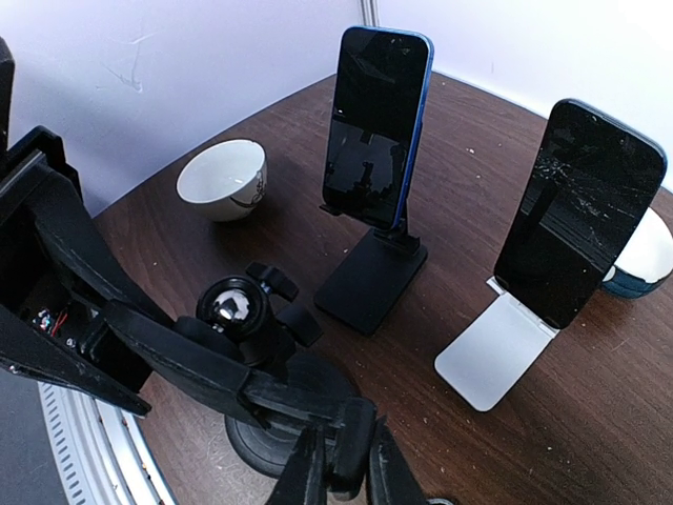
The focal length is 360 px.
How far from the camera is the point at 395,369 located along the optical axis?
0.295 m

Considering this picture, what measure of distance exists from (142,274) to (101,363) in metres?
0.355

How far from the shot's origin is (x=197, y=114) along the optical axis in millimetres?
588

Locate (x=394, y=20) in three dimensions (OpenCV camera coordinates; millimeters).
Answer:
(121, -524, 695)

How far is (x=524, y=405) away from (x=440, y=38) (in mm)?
685

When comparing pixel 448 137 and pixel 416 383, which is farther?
pixel 448 137

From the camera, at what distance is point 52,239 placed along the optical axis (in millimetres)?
88

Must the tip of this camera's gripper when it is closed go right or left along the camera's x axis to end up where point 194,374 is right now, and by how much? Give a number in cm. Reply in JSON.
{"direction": "left", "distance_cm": 4.2}

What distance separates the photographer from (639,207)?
0.145m

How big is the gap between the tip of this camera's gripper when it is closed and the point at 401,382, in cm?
21.0

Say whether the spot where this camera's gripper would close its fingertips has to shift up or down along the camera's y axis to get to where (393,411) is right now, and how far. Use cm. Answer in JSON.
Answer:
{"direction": "down", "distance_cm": 7.9}

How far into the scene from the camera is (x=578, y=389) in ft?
0.828

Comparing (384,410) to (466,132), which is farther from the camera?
(466,132)

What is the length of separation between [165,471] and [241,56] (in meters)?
0.644

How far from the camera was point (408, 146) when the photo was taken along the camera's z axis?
0.239 m

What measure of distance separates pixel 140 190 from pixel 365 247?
391 millimetres

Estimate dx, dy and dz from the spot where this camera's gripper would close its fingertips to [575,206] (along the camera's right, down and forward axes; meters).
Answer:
(0.139, -0.081, 0.090)

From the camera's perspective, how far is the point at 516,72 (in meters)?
0.538

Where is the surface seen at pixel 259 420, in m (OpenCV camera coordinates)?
(-0.023, 0.048, 0.092)

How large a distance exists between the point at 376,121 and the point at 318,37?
0.531 m

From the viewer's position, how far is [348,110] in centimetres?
25.5

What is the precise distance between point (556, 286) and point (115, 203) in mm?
605

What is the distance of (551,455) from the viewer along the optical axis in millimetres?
225

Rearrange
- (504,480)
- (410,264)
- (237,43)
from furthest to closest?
(237,43)
(410,264)
(504,480)

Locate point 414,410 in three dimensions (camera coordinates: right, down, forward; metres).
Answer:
(0.060, 0.133, 0.271)

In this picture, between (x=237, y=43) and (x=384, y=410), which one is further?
(x=237, y=43)

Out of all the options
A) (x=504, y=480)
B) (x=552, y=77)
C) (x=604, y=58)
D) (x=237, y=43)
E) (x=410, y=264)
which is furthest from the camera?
(x=237, y=43)
